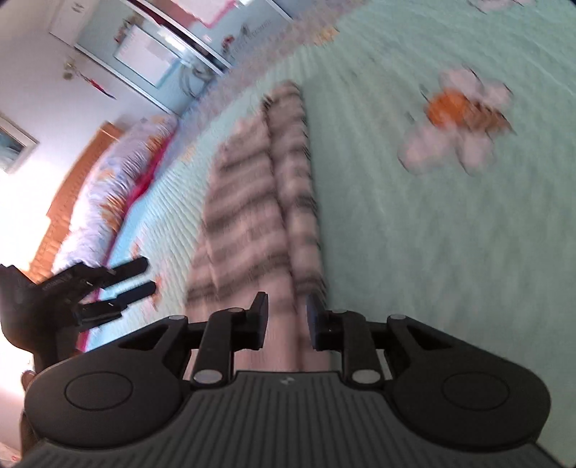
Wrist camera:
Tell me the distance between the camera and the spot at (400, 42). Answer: roughly 29.2 cm
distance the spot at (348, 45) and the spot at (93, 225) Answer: roughly 117.0 cm
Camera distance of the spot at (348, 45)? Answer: roughly 40.7 cm
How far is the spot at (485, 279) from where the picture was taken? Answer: roughly 12.0 cm
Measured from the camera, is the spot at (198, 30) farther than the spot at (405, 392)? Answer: yes
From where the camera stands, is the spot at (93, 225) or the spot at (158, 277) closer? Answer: the spot at (158, 277)
